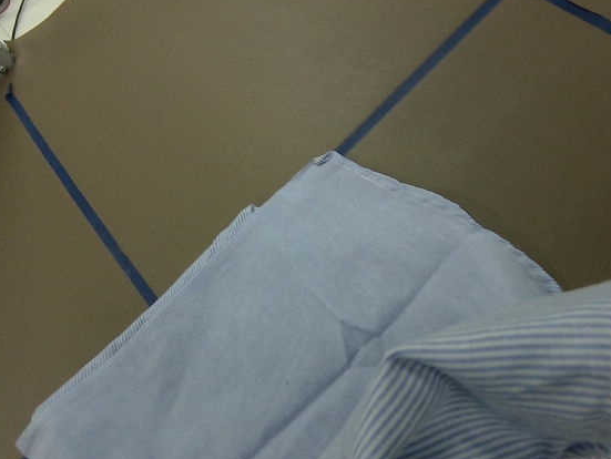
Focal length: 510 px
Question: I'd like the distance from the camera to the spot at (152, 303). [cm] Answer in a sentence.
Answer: From the lens, the spot at (152, 303) is about 41.7 cm away.

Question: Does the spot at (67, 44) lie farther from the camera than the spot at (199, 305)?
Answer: yes

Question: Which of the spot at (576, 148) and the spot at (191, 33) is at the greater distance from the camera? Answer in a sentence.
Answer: Of the two, the spot at (576, 148) and the spot at (191, 33), the farther is the spot at (191, 33).

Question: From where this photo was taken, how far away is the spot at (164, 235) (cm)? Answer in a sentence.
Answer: The distance from the camera to the spot at (164, 235) is 43.4 cm.

